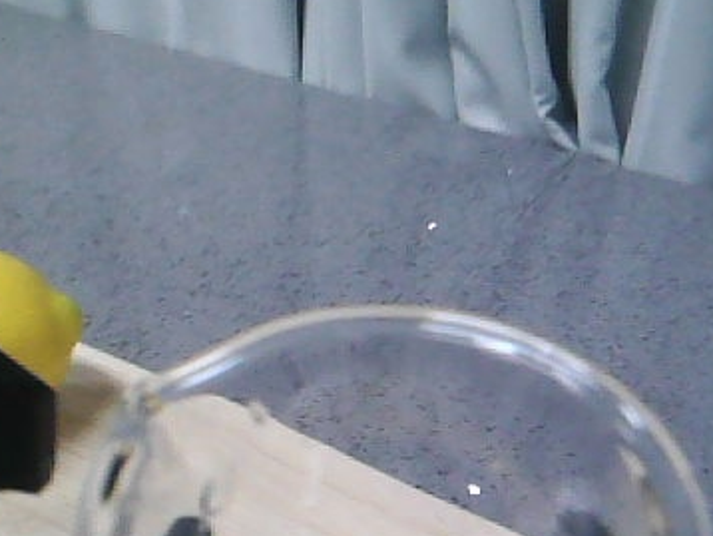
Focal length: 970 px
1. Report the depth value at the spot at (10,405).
158 mm.
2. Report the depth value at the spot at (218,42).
725 mm.
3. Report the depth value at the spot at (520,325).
458 mm.
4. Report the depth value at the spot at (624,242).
530 mm.
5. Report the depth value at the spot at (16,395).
158 mm.
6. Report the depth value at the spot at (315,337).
100 mm.
